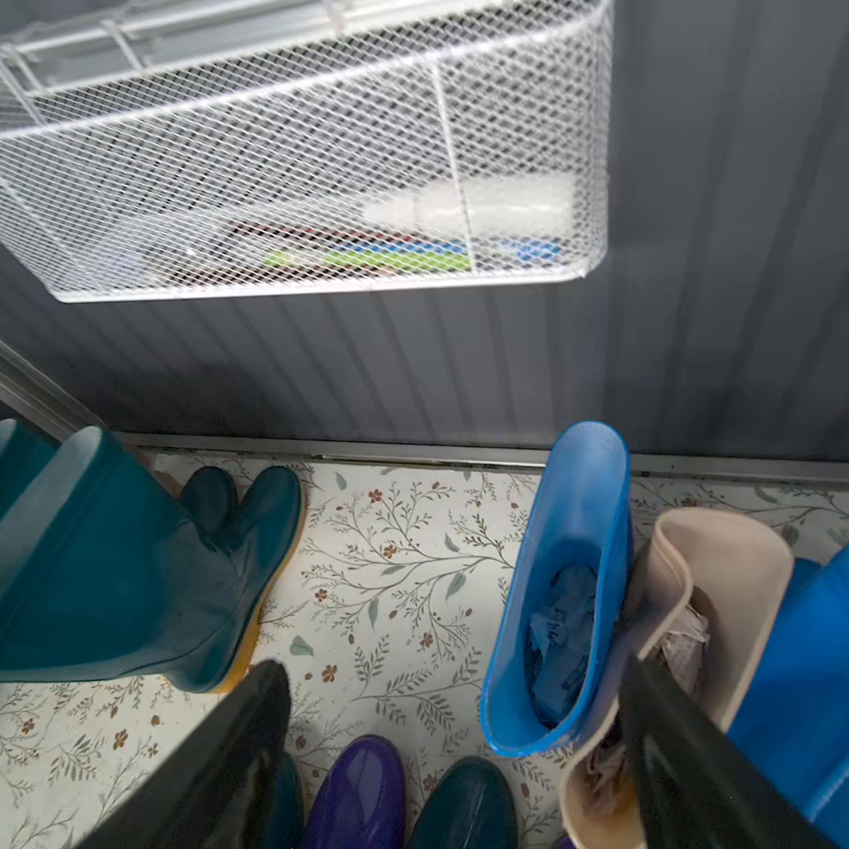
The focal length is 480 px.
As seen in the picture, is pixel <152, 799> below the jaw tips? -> Yes.
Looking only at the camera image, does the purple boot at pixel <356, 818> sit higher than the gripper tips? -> No.
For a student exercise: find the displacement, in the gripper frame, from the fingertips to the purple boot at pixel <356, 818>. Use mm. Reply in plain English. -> The fingertips will meet the purple boot at pixel <356, 818> after a gripper-frame move of 85 mm to the left, 354 mm down and 145 mm forward.
